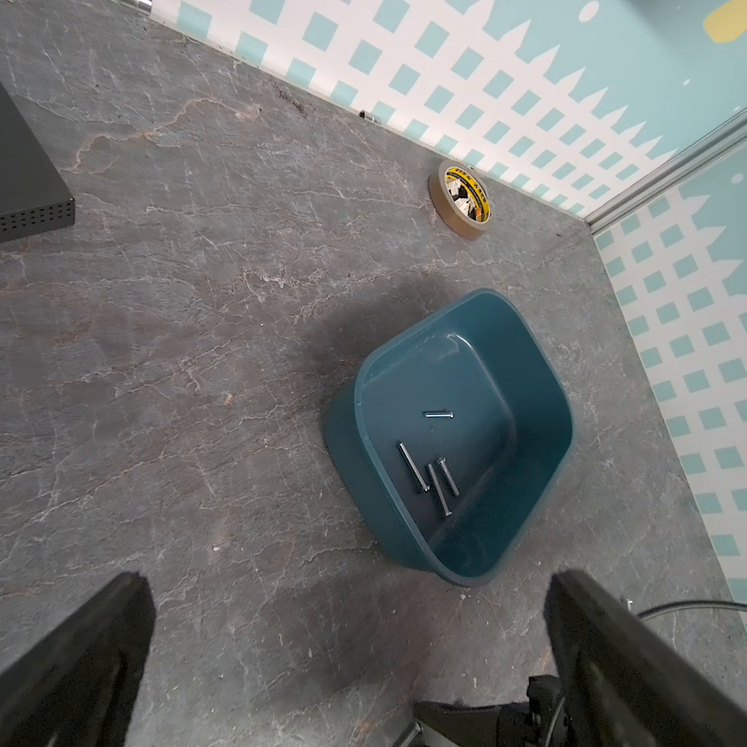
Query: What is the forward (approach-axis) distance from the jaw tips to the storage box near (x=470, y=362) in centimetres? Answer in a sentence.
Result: In the gripper's forward direction, the gap from the tips to the storage box near (x=470, y=362) measures 33.1 cm.
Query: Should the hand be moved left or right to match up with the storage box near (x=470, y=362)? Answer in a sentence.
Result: The side of the gripper that the storage box near (x=470, y=362) is on is the right.
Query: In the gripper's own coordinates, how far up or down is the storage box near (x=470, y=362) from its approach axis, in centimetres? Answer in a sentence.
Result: The up/down offset of the storage box near (x=470, y=362) from the tool axis, in gripper coordinates, is 11.1 cm down.
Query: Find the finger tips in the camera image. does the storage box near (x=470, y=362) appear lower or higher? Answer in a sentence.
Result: In the camera image, the storage box near (x=470, y=362) appears higher than the finger tips.
